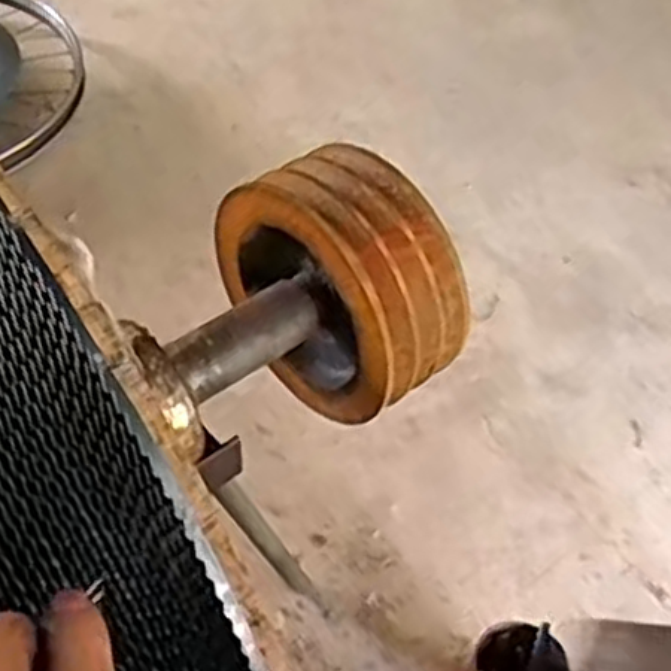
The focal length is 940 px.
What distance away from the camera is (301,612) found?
96.5 centimetres

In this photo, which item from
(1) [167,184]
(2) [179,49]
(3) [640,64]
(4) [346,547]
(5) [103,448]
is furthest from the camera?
(3) [640,64]

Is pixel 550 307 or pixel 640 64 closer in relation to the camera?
pixel 550 307

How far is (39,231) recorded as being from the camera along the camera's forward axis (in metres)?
0.336

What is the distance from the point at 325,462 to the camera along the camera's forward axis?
1085 mm

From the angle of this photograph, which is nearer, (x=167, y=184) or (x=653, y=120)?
(x=167, y=184)

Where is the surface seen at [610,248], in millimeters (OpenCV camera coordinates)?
(405, -129, 1374)

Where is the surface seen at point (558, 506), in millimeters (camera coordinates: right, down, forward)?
(251, 192, 1069)

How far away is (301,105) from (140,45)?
0.313 meters

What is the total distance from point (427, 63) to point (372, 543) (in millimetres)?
993

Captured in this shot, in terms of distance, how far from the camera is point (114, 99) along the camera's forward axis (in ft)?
4.973

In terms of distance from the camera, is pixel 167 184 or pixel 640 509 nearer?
pixel 640 509

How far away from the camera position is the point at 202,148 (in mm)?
1484

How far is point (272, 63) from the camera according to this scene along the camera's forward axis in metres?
1.636

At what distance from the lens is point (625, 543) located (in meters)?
1.044

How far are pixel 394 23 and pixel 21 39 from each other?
2.206 ft

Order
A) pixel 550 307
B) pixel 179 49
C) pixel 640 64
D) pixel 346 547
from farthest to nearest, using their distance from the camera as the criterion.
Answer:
pixel 640 64, pixel 179 49, pixel 550 307, pixel 346 547

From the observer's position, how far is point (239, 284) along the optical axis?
754 mm

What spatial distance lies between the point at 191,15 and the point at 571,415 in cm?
105.4

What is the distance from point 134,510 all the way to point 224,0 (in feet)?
5.311

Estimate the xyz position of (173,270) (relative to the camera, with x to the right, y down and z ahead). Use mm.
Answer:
(-214, -86, 1234)

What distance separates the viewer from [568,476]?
1094mm

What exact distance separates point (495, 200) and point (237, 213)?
81.5 cm
